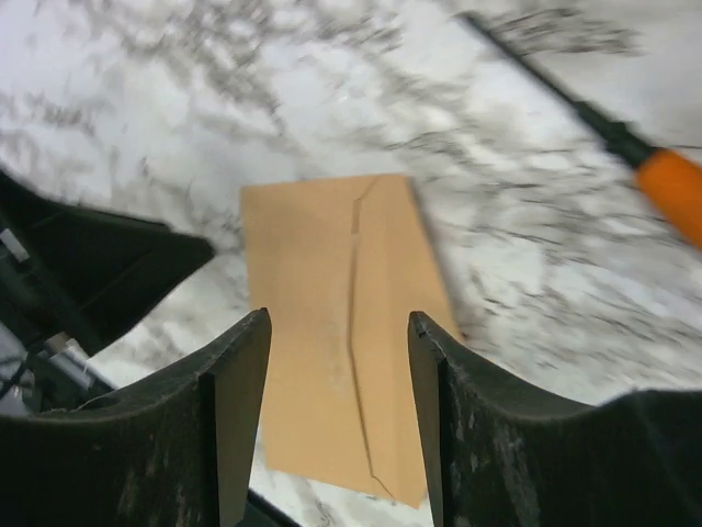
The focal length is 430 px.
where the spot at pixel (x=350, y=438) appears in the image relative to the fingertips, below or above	below
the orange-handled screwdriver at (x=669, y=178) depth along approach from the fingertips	69 millimetres
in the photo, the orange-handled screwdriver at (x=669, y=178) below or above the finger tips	above
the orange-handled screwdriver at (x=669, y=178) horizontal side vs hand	right
